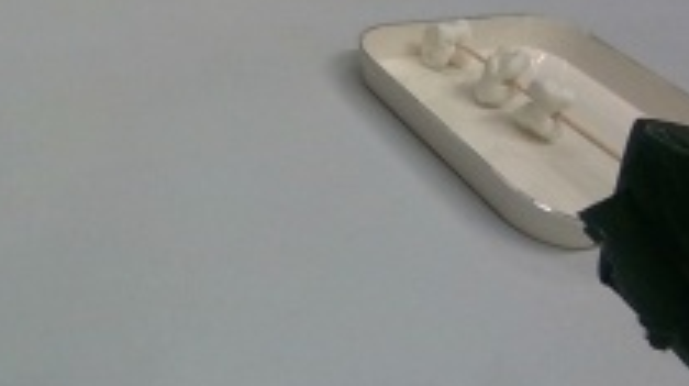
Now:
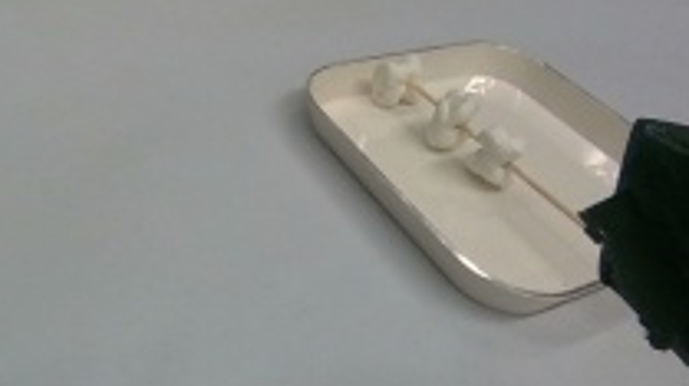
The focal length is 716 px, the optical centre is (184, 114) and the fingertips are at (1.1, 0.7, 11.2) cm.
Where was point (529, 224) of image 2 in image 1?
[579, 172]
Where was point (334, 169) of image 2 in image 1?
[389, 122]
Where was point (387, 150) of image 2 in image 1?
[439, 104]
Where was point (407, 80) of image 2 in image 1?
[456, 41]
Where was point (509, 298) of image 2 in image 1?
[568, 230]
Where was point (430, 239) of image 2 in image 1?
[488, 180]
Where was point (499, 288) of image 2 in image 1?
[560, 220]
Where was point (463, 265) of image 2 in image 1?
[523, 201]
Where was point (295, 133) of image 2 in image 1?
[347, 89]
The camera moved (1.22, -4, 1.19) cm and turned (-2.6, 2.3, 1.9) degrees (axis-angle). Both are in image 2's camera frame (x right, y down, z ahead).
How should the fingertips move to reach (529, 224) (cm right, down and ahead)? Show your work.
Same point in image 1: (579, 172)
Lens distortion: small
Corrected for the turn = (579, 172) rotated by (2.6, -2.3, -1.9) degrees = (543, 126)
Parallax in y = 126 - 224 = -98 px
Pixels from centre = 126 - 114 = 12 px
Depth = (focal length * move down - pixels from centre * move ahead) / parallax = (716 * (-4) - 12 * 1.19) / (-98) = (-2864 - 14.28) / (-98) = -2878.28 / (-98) = 29.4 cm
Right of the camera = (x - centre x) * depth / focal length = (529 - 184) * 29.4 / 716 = 14.2 cm
Down from the camera = (y - centre y) * depth / focal length = (224 - 114) * 29.4 / 716 = 4.5 cm
From the fingertips = (right, down, depth) - fingertips = (14.2, 4.5, 29.4) - (1.1, 0.7, 11.2) = (13.1, 3.8, 18.2) cm
Between the fingers? no
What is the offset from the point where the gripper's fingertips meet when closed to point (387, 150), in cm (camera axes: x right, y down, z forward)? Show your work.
Same point in image 1: (439, 104)
Lens distortion: small
Corrected for the turn = (439, 104) rotated by (2.6, -2.3, -1.9) degrees = (407, 64)
Parallax in y = 64 - 150 = -86 px
Pixels from centre = 64 - 114 = -50 px
Depth = (focal length * move down - pixels from centre * move ahead) / parallax = (716 * (-4) - (-50) * 1.19) / (-86) = (-2864 - (-59.5)) / (-86) = -2804.5 / (-86) = 32.6 cm
Right of the camera = (x - centre x) * depth / focal length = (387 - 184) * 32.6 / 716 = 9.2 cm
Down from the camera = (y - centre y) * depth / focal length = (150 - 114) * 32.6 / 716 = 1.6 cm
From the fingertips = (right, down, depth) - fingertips = (9.2, 1.6, 32.6) - (1.1, 0.7, 11.2) = (8.1, 0.9, 21.4) cm
Between the fingers? no
